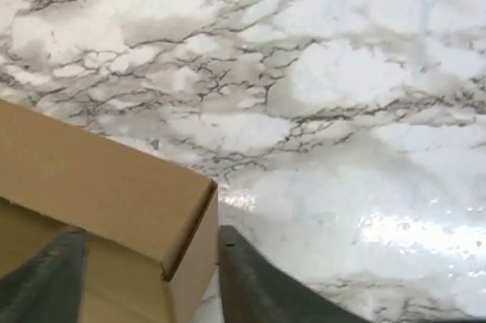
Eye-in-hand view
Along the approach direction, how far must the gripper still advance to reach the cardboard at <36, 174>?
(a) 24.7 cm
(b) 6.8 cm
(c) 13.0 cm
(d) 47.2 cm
(b)
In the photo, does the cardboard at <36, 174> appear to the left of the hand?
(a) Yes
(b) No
(a)
